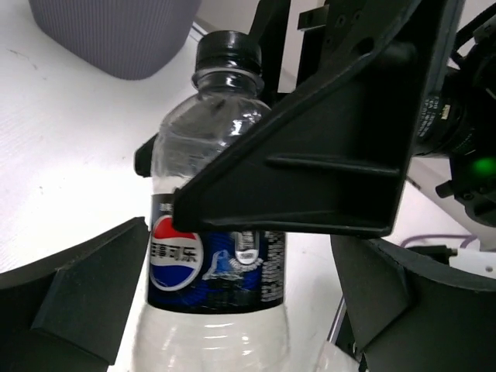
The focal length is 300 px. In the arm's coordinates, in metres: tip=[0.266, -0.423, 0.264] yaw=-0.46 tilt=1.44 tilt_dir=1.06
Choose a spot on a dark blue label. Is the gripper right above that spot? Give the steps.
Dark blue label: pixel (207, 273)
Spot straight below the gripper: (238, 223)
Error right in the image ≈ -0.022 m
Error up in the image ≈ -0.034 m
Image right, in the arm's axes = (cos(yaw), sin(yaw)) = (cos(-0.46), sin(-0.46)) = (0.896, -0.444)
Image up, in the arm's axes = (-sin(yaw), cos(yaw)) = (0.444, 0.896)
Move = error right × image right + error up × image up = -0.022 × (0.896, -0.444) + (-0.034) × (0.444, 0.896) = (-0.035, -0.021) m
New position = tip + move = (0.266, -0.423) + (-0.035, -0.021) = (0.231, -0.444) m
Distance to move = √((-0.035)² + (-0.021)²) = 0.041 m
Lined up (within 0.02 m)? 0.041 ≥ 0.02, so no
